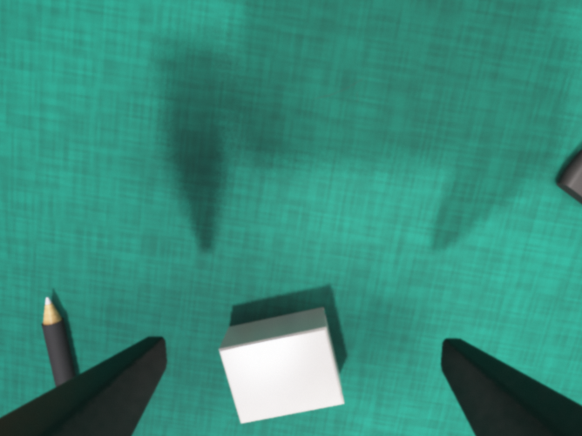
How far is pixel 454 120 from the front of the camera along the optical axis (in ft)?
0.485

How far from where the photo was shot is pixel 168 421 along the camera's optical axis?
0.180m

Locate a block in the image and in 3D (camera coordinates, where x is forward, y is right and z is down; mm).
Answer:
[281, 365], at (148, -4, 66)

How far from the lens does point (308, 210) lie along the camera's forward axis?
157 millimetres

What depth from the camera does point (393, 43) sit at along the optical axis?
0.470 feet

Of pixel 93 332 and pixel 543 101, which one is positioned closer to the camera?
pixel 543 101

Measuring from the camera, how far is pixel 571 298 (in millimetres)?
160

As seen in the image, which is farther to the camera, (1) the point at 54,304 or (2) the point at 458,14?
(1) the point at 54,304

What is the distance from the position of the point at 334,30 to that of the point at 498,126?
0.277 feet

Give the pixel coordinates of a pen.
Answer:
[57,345]

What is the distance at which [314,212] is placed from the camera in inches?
6.20

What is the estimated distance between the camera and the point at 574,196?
0.487 feet

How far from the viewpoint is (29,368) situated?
0.178 metres

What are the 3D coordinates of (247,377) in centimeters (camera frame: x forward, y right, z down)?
(15.0, -1.9, 7.2)

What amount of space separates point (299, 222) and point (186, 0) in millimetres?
109

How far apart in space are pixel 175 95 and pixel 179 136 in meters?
0.018

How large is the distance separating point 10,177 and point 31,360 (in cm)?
9.6

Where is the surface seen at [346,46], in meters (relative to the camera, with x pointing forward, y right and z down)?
(0.144, 0.024, -0.075)
